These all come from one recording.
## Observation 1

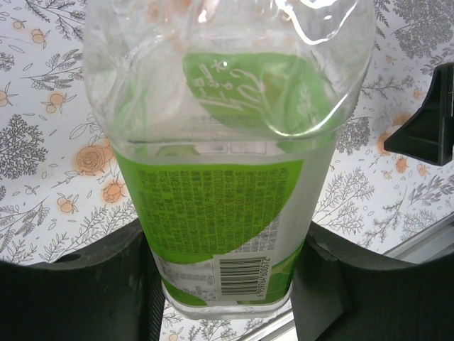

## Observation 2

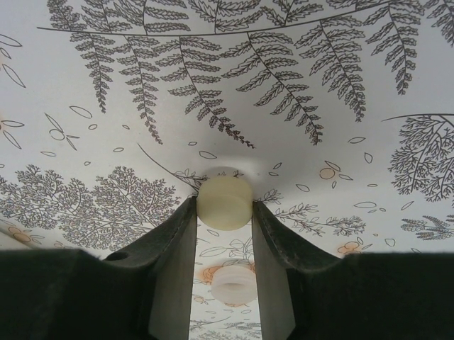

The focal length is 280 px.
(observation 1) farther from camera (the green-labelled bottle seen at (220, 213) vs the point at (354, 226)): The point at (354, 226).
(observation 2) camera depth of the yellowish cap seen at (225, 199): 13.6 centimetres.
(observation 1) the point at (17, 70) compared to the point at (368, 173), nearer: The point at (17, 70).
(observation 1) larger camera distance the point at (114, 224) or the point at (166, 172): The point at (114, 224).
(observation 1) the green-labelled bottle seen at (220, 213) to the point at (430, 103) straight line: 31.4 centimetres.
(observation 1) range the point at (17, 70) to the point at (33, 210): 13.5 centimetres.
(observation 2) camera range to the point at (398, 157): 12.7 centimetres.
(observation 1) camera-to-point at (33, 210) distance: 26.6 centimetres.
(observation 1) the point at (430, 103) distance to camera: 28.5 centimetres.
